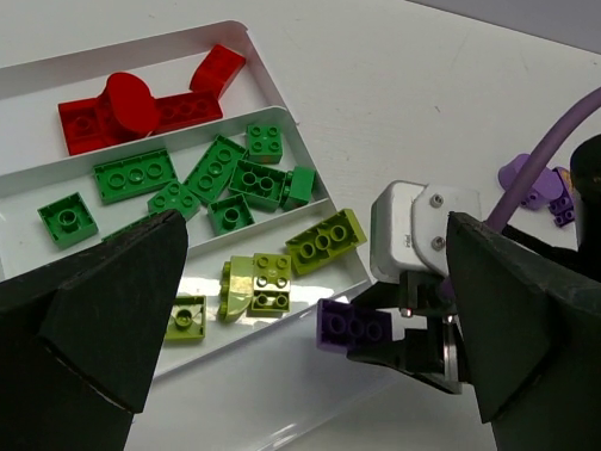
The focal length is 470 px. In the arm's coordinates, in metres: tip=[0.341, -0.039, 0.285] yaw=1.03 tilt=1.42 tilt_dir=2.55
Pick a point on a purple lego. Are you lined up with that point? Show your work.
Purple lego: at (346, 326)
Spot straight below the gripper: (224, 352)
Error right in the picture ≈ 0.076 m
Error up in the picture ≈ 0.011 m
Picture right, in the arm's axes = (cos(yaw), sin(yaw)) = (cos(1.03), sin(1.03)) = (0.515, 0.857)
Picture up, in the arm's axes = (-sin(yaw), cos(yaw)) = (-0.857, 0.515)
Move = error right × picture right + error up × picture up = 0.076 × (0.515, 0.857) + 0.011 × (-0.857, 0.515) = (0.030, 0.071) m
Goal = tip + move = (0.341, -0.039) + (0.030, 0.071) = (0.371, 0.032) m
Length of the move = √(0.030² + 0.071²) = 0.077 m
Lined up (within 0.02 m)? 0.077 ≥ 0.02, so no
